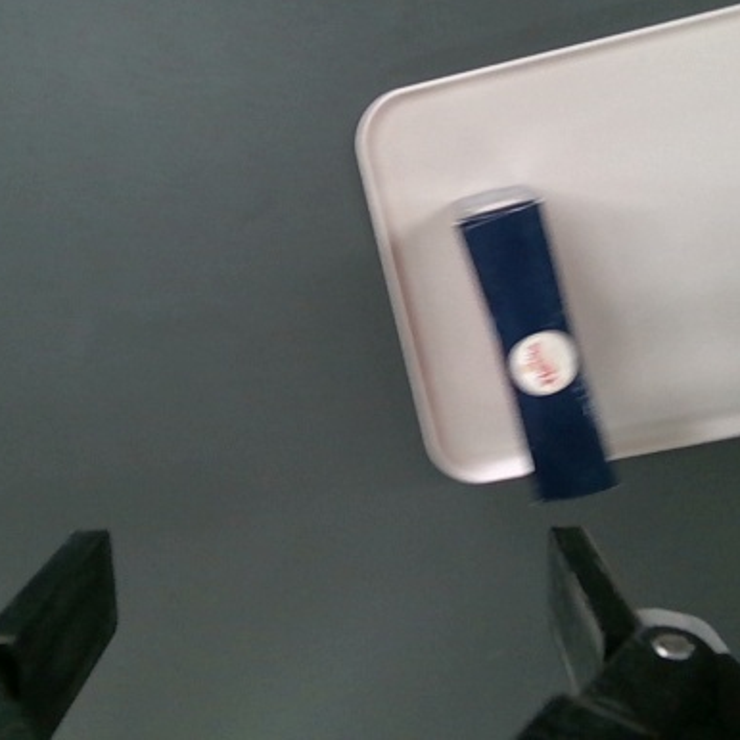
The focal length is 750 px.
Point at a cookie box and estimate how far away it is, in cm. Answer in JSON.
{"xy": [533, 344], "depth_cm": 38.3}
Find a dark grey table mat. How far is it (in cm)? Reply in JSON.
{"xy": [48, 204], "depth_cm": 46.0}
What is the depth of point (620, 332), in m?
0.454
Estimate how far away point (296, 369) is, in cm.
47.6
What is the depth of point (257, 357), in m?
0.476
